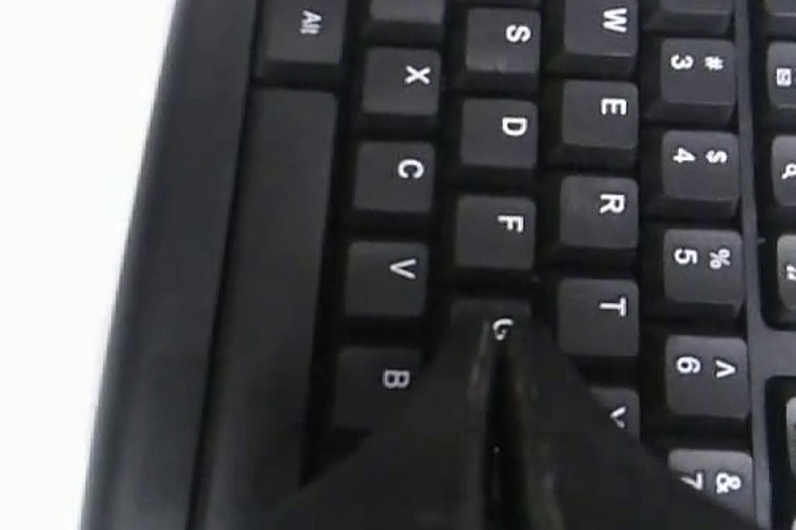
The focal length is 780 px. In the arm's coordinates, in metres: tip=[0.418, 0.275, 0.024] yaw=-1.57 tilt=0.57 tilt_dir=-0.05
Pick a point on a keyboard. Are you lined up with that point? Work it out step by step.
Keyboard: at (562, 86)
Where the gripper would land: (492, 410)
Gap right in the picture ~ 0.012 m
Gap up in the picture ~ 0.060 m
Picture right, in the arm's axes = (cos(yaw), sin(yaw)) = (cos(-1.57), sin(-1.57)) = (0.001, -1.000)
Picture up, in the arm's axes = (-sin(yaw), cos(yaw)) = (1.000, 0.001)
Move = gap right * picture right + gap up * picture up = 0.012 * (0.001, -1.000) + 0.060 * (1.000, 0.001) = (0.060, -0.012) m
Target = tip + move = (0.418, 0.275) + (0.060, -0.012) = (0.478, 0.263) m
Distance to move = sqrt(0.060**2 + (-0.012)**2) = 0.061 m
Lined up (within 0.02 m)? 0.061 >= 0.02, so no
